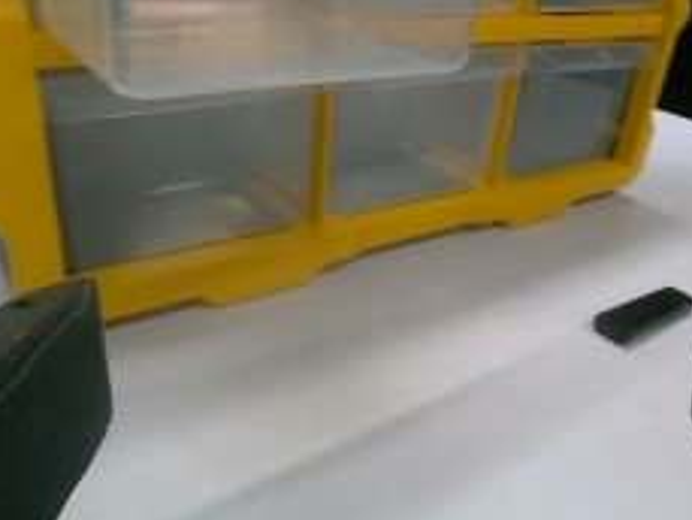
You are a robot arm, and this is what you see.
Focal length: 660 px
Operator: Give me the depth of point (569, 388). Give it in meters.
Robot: 0.267 m
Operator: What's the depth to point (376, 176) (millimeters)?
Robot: 335 mm
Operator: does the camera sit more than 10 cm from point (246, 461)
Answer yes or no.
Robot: yes
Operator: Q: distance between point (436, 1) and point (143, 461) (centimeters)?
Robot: 17.3 cm
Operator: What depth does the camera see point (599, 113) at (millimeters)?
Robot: 421 mm
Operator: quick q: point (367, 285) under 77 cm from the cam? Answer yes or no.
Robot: yes
